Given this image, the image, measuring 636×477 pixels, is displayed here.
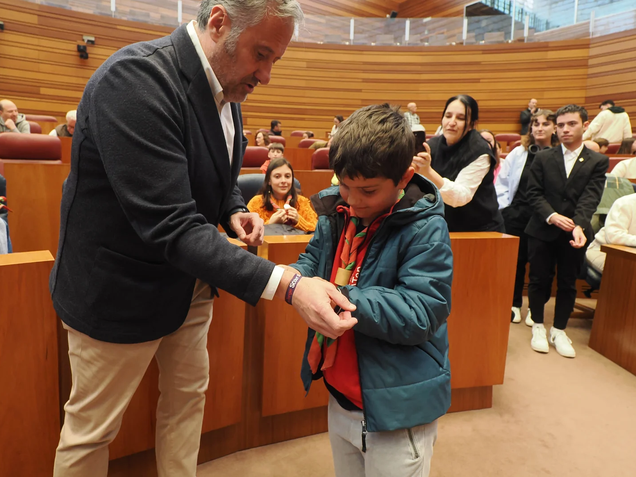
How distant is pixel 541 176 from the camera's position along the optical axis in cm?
252

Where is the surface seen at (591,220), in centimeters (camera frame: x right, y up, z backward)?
(157, 10, -271)

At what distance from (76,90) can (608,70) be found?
8790mm

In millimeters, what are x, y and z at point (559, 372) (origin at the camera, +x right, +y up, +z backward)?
(1158, -642, -2258)

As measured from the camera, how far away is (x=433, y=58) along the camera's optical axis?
9.02 meters

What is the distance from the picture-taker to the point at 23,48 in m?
7.10

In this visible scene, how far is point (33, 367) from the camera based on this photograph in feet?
3.35

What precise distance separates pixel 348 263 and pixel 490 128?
8.89m

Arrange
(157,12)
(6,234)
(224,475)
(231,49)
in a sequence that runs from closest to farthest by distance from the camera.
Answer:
1. (231,49)
2. (224,475)
3. (6,234)
4. (157,12)

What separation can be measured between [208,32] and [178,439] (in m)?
0.89

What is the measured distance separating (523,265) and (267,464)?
2168 mm

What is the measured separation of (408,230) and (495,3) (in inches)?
384

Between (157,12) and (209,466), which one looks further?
(157,12)

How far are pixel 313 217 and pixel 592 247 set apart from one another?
1.64 meters

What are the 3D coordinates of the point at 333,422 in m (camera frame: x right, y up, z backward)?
(0.03, -0.36, -0.91)

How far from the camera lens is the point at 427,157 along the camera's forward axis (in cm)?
155

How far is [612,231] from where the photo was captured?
8.24 ft

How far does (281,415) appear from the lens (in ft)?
5.23

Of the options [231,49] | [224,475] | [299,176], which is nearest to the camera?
[231,49]

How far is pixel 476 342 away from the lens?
5.89 ft

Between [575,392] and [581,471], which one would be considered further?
[575,392]

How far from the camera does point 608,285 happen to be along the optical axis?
2.42 meters

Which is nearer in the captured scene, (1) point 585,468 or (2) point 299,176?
(1) point 585,468
